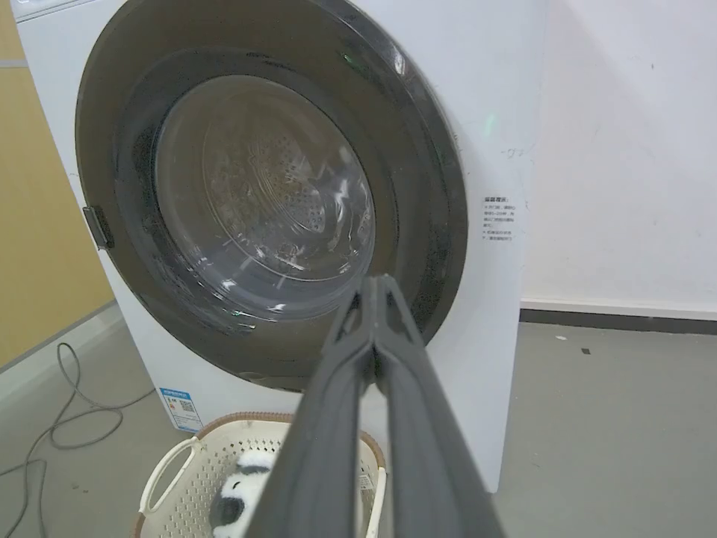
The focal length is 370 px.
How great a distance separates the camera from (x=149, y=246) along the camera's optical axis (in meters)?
0.501

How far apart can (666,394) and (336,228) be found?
0.753 metres

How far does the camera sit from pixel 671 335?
0.853 m

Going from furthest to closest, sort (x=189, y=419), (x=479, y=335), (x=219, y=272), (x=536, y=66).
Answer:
(x=189, y=419) > (x=219, y=272) > (x=479, y=335) > (x=536, y=66)

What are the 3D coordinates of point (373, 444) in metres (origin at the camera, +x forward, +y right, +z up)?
(0.504, 0.020, -0.243)

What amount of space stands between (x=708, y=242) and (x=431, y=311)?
0.777m

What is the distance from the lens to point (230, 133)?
0.447 metres

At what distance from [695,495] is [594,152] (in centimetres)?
62.8

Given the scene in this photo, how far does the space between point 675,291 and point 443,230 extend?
0.806m

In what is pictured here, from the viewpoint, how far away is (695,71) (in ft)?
2.035

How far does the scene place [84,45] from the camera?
0.410m

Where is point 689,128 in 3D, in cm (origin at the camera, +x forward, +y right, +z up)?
(66.4, 63.9, 27.1)

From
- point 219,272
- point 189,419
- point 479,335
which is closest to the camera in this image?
point 479,335

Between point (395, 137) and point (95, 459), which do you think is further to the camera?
point (95, 459)

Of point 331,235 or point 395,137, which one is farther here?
point 331,235

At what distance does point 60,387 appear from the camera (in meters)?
0.938

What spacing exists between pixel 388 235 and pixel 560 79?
0.584m

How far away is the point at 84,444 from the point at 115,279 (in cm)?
44.1

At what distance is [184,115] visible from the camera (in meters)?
0.432

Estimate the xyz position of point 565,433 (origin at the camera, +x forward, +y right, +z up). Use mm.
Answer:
(662, 383, -305)

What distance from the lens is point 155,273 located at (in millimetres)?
508

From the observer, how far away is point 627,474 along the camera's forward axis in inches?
22.60

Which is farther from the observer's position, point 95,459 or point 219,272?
point 95,459
